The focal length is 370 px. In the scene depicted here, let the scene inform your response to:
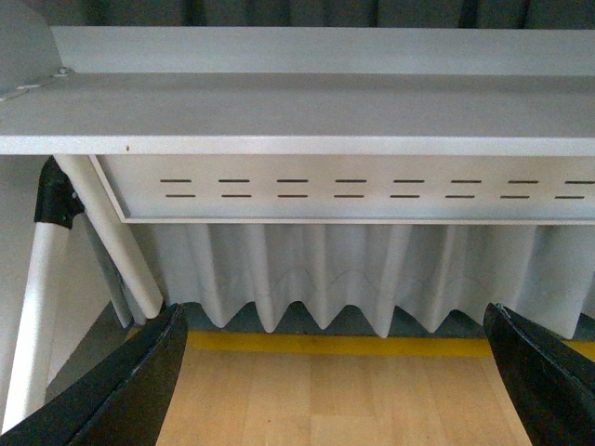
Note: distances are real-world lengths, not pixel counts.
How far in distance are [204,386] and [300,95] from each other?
571 mm

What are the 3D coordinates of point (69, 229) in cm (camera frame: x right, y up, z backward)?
(-31.4, -0.1, -50.7)

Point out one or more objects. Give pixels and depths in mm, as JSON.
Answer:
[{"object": "black joint", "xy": [57, 194], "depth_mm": 487}]

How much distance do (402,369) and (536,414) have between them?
0.744m

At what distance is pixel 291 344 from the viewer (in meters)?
0.816

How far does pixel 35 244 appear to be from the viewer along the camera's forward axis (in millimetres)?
485

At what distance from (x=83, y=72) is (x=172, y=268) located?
1.243ft

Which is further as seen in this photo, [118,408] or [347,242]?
[347,242]

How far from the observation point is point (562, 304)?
27.14 inches

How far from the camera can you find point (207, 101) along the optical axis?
459 mm

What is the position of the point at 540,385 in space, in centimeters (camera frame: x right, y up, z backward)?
(5.2, -3.4, -7.8)

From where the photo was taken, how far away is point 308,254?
70.6 cm

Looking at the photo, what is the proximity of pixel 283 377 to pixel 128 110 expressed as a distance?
1.843 ft

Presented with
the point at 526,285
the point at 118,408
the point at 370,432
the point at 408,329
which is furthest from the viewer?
the point at 408,329

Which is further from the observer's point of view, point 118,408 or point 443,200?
point 443,200

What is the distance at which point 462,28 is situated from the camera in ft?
1.771

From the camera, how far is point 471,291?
2.441 feet

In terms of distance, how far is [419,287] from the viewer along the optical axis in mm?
763
